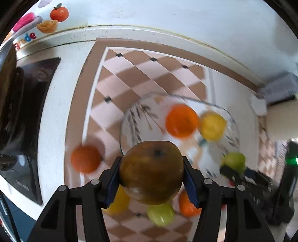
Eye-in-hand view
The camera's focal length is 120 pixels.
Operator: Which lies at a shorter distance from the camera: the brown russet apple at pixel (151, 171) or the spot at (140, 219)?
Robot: The brown russet apple at pixel (151, 171)
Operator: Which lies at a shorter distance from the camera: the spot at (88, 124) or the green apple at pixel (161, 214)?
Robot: The green apple at pixel (161, 214)
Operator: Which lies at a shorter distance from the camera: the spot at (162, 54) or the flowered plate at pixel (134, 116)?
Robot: The flowered plate at pixel (134, 116)
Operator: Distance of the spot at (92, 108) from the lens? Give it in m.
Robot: 0.217 m
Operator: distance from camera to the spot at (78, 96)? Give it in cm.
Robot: 21.5 cm
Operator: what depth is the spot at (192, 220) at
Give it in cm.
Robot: 20.5 cm
